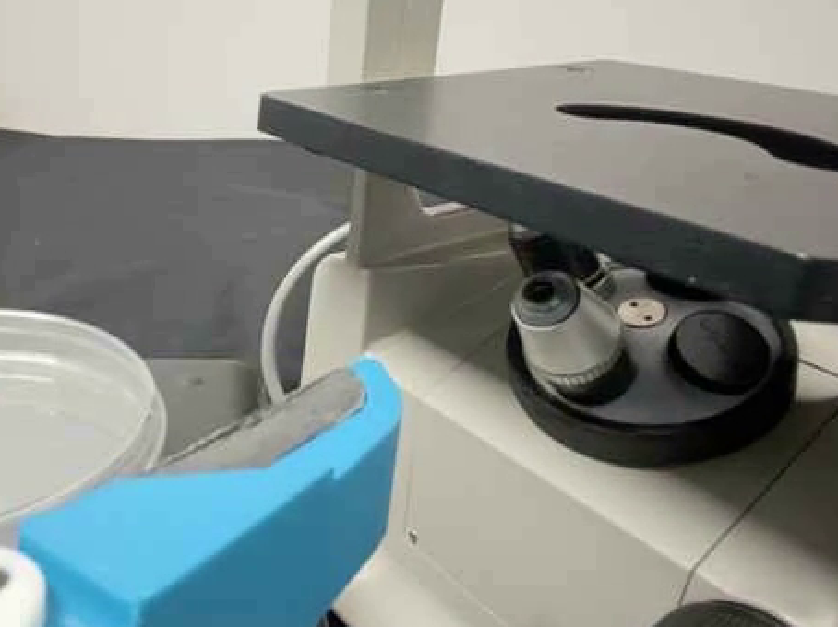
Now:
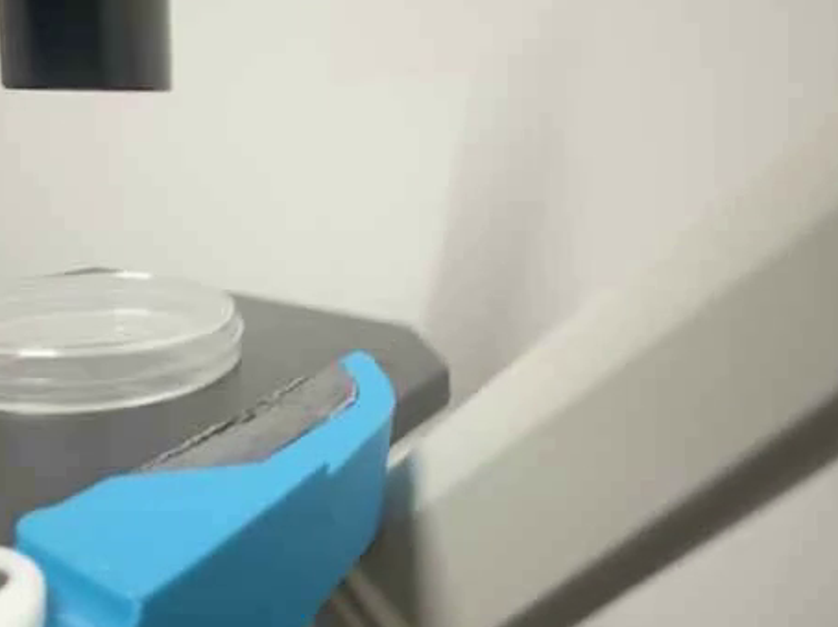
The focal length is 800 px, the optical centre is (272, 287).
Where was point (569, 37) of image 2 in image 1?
out of view
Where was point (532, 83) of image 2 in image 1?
out of view
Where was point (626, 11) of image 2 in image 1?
out of view
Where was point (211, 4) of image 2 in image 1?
out of view
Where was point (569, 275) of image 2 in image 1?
out of view
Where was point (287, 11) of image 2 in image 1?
out of view
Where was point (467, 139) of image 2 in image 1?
out of view
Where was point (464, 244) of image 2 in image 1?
out of view
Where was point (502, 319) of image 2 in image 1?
out of view
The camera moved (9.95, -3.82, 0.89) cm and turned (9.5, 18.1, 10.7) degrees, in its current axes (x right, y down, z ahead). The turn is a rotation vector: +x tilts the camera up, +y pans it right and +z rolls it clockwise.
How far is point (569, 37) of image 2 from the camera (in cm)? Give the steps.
In image 1: out of view, so can't triangulate
Depth by eye ≈ 48.5 cm
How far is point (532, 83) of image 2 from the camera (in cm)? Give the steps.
In image 1: out of view, so can't triangulate
Depth by eye ≈ 50.3 cm
